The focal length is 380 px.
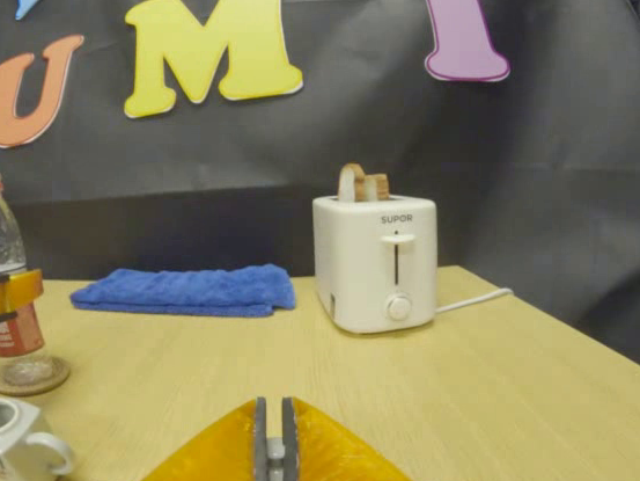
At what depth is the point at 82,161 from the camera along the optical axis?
27.75 inches

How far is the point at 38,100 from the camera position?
69.9 cm

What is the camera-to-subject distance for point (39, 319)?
46.9 centimetres

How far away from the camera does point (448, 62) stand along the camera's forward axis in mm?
579

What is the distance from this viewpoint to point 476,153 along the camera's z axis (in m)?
0.627

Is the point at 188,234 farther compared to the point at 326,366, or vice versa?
the point at 188,234

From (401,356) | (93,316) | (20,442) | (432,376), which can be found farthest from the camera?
(93,316)

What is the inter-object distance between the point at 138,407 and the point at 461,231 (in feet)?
1.979

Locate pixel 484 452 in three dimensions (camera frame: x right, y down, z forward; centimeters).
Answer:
(12.0, 15.9, 20.6)

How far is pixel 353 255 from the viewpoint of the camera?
42.2 centimetres

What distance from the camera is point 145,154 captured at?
2.275 feet

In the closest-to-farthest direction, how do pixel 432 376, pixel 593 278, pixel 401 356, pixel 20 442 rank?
pixel 20 442, pixel 432 376, pixel 401 356, pixel 593 278

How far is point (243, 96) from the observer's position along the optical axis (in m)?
0.653

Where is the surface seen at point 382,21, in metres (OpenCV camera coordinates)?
(0.128, -0.452, 0.588)

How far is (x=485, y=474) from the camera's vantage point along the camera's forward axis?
18.2 centimetres

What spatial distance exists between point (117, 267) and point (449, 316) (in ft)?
2.199

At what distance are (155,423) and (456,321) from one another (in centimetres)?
37.8

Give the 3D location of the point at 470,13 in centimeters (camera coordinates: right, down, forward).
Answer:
(29.0, -46.8, 54.3)

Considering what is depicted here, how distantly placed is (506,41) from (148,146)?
0.730 meters

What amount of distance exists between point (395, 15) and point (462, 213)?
0.429 metres

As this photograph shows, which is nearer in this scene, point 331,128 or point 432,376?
point 432,376

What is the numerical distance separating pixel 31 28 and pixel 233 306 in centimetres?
106.5
